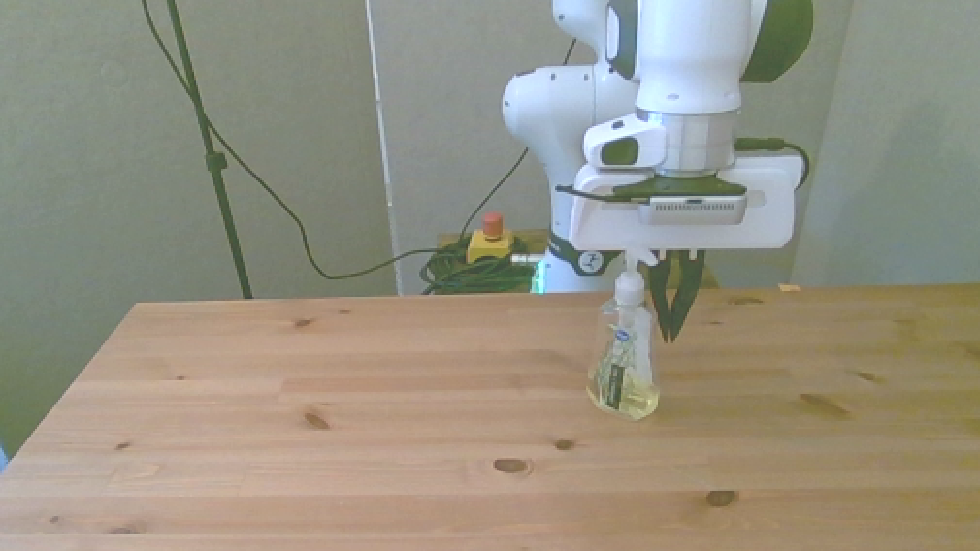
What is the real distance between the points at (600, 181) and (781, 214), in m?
0.161
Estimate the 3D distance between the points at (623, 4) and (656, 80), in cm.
8.3
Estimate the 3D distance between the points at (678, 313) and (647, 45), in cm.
24.4
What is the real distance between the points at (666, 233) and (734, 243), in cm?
6.1
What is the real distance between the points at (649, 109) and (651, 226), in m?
0.103
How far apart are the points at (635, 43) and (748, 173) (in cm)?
14.5
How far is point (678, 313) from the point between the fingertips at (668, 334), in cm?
3.1
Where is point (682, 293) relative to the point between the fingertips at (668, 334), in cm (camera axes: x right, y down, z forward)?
0.4, -3.7, -3.3
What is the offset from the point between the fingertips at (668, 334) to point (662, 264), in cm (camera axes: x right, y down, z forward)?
-1.7, -6.3, -4.5
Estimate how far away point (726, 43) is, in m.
0.587
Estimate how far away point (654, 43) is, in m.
0.602
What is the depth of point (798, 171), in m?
0.664
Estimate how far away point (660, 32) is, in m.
0.595
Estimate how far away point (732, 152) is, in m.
0.638
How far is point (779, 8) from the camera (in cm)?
65.5
